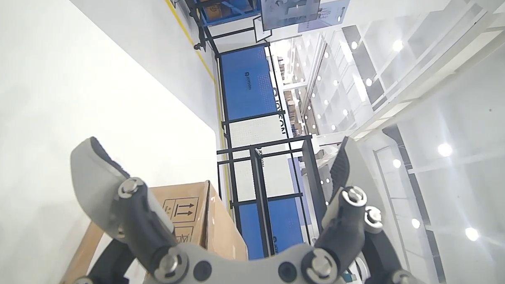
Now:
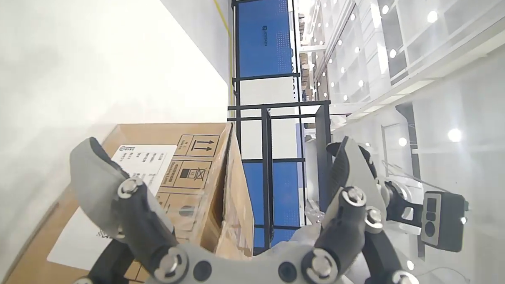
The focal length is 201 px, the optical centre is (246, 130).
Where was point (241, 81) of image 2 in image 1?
[230, 124]
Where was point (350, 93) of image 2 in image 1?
[337, 123]
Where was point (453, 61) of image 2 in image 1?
[424, 81]
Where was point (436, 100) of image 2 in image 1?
[419, 119]
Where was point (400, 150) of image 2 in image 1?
[396, 172]
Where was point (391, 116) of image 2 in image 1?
[380, 140]
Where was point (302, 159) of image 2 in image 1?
[299, 194]
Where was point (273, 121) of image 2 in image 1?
[264, 159]
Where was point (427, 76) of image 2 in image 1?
[404, 98]
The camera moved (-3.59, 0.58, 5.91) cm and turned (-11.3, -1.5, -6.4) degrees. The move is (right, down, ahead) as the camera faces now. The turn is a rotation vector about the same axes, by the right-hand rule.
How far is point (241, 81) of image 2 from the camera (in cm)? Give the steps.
Same point in image 1: (230, 124)
Lens distortion: small
Without the rotation = (230, 124) rotated by (11.3, 1.5, 6.4) degrees = (238, 82)
Disparity in x = 238 - 241 = -3 px, too small to triangulate
Estimated depth ≈ 339.2 cm
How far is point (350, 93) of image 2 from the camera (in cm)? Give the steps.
Same point in image 1: (337, 123)
Lens distortion: small
Without the rotation = (337, 123) rotated by (11.3, 1.5, 6.4) degrees = (348, 93)
Disparity in x = 348 - 350 = -2 px, too small to triangulate
Estimated depth ≈ 528.9 cm
